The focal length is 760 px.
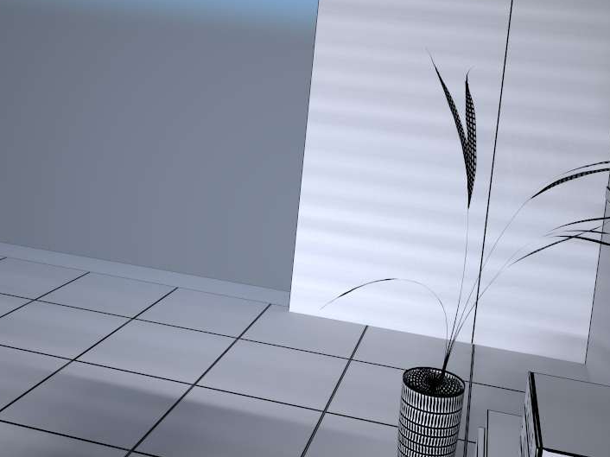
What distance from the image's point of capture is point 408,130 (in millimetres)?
4223

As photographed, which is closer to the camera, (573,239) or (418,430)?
(418,430)

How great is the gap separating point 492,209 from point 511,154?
0.32 m

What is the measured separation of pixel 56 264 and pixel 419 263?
2.36 m

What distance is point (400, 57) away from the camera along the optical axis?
4.15 m

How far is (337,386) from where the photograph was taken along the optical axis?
3704 millimetres

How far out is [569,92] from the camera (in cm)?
397

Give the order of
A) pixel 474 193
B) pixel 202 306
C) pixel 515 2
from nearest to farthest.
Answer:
pixel 515 2 → pixel 474 193 → pixel 202 306

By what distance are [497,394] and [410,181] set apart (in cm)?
120

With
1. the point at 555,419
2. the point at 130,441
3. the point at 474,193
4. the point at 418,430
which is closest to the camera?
the point at 555,419

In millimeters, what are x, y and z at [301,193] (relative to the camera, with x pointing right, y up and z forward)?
(-22, 203, 4448)

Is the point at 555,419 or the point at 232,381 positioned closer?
the point at 555,419

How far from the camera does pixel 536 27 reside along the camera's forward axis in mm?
3939

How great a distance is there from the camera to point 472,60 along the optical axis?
4058 millimetres

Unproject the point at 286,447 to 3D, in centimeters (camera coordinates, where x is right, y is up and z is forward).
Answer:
(-7, -84, 313)

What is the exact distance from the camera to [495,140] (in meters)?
4.12

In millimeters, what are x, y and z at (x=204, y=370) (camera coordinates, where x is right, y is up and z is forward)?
(-471, -654, 3732)

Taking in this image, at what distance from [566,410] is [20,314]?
3.10 metres

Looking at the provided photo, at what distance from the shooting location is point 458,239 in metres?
4.28

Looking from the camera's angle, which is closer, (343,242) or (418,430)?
(418,430)

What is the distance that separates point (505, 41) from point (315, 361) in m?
1.95

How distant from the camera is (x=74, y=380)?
3508 millimetres

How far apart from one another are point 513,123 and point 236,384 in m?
1.97
